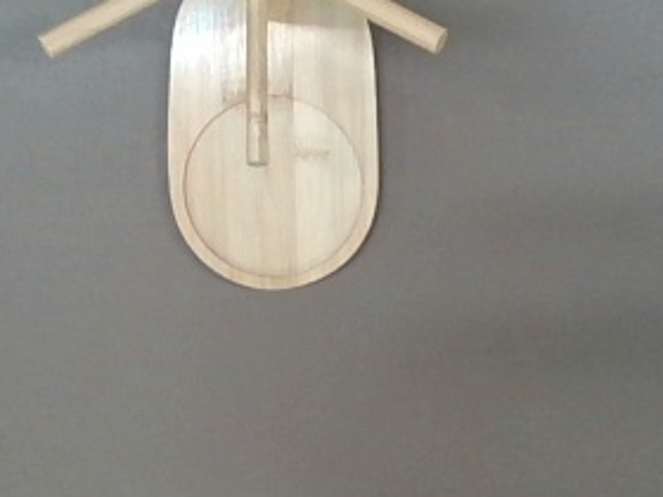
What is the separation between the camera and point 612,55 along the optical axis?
60.3 centimetres

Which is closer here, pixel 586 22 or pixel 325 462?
pixel 586 22

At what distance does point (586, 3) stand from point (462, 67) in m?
0.09

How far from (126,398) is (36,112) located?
0.20m

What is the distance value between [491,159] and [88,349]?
0.30m

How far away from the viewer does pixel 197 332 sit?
630 millimetres

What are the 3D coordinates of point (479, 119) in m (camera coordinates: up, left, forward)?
(0.086, -0.098, 0.609)

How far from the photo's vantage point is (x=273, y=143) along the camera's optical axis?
0.60m

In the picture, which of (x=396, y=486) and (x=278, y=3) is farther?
(x=396, y=486)

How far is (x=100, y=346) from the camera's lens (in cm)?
63.1

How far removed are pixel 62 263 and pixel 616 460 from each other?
16.11 inches

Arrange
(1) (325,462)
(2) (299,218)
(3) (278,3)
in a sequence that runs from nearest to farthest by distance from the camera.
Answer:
(3) (278,3)
(2) (299,218)
(1) (325,462)

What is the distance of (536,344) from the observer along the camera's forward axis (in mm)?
633

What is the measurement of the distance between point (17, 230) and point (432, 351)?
292 mm

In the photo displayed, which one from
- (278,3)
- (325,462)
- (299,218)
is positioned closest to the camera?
(278,3)

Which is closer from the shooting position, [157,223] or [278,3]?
[278,3]

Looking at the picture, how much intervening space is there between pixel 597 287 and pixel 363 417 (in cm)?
18.5

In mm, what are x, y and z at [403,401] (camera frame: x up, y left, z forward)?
(-106, -50, 639)

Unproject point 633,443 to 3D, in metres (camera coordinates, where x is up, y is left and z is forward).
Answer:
(-0.138, -0.213, 0.645)

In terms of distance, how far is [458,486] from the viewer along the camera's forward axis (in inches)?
25.57

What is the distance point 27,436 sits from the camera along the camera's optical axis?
64.1 cm

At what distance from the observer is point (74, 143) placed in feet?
2.00

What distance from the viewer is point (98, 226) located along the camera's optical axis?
2.027ft
